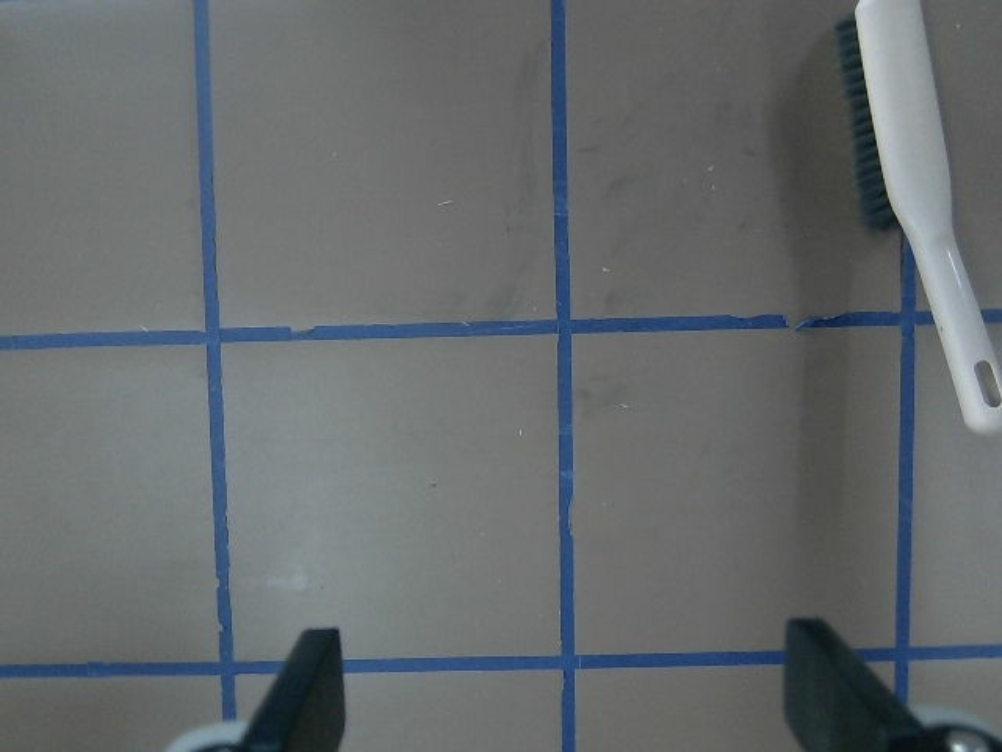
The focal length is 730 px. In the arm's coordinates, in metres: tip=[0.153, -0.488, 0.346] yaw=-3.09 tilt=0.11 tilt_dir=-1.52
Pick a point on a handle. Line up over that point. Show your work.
Handle: pixel (973, 361)
Spot straight below the gripper: (526, 462)
Gap right in the image ≈ 0.258 m
Gap up in the image ≈ 0.063 m
Image right, in the arm's axes = (cos(yaw), sin(yaw)) = (cos(-3.09), sin(-3.09)) = (-0.999, -0.052)
Image up, in the arm's axes = (-sin(yaw), cos(yaw)) = (0.052, -0.999)
Move = gap right * image right + gap up * image up = 0.258 * (-0.999, -0.052) + 0.063 * (0.052, -0.999) = (-0.254, -0.076) m
New position = tip + move = (0.153, -0.488) + (-0.254, -0.076) = (-0.101, -0.564) m
Length of the move = sqrt((-0.254)^2 + (-0.076)^2) = 0.265 m
Lined up to begin with (within 0.02 m)? 0.265 >= 0.02, so no
